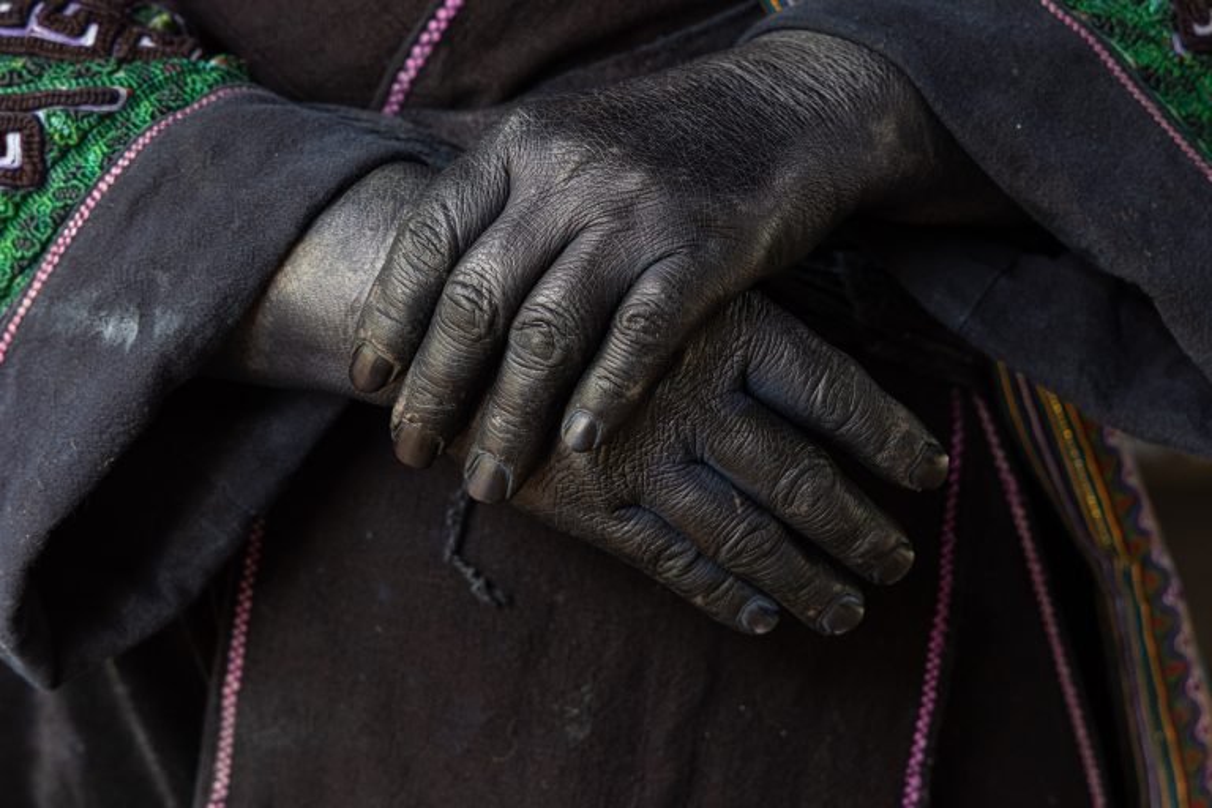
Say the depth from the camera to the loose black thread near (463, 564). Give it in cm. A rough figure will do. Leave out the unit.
59
